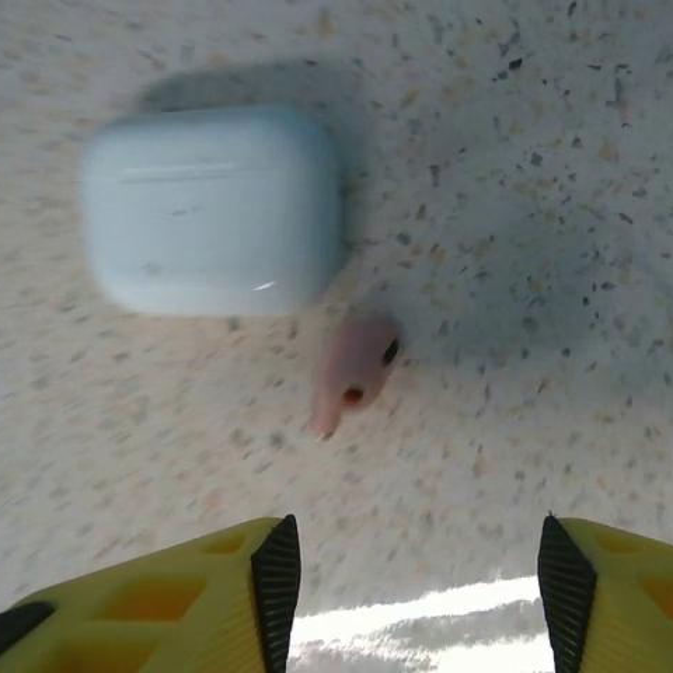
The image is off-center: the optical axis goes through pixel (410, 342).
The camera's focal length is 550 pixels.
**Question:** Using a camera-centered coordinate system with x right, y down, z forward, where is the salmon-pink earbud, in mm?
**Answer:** (-11, 3, 126)

